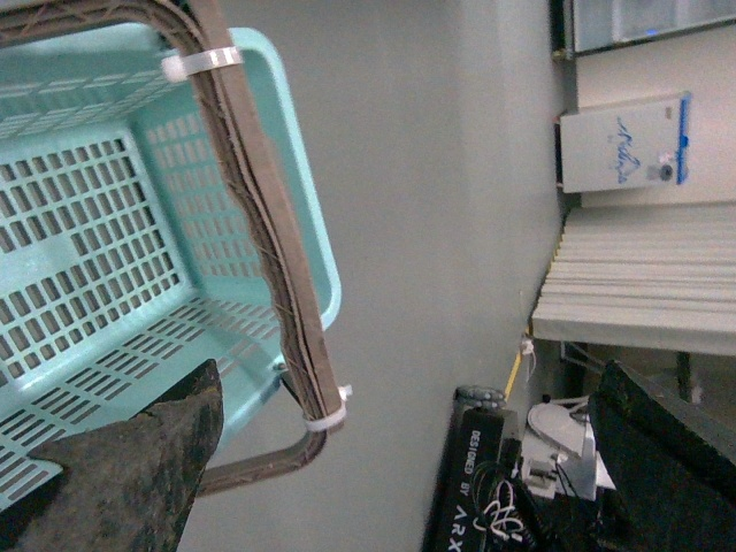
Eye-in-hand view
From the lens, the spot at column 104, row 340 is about 0.45 m away.
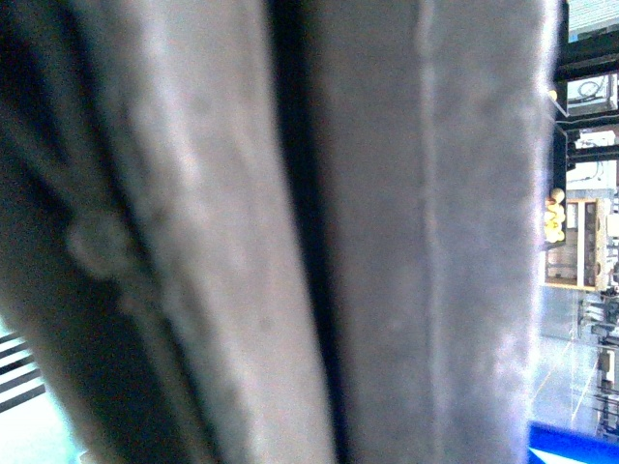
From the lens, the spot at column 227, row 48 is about 0.06 m away.
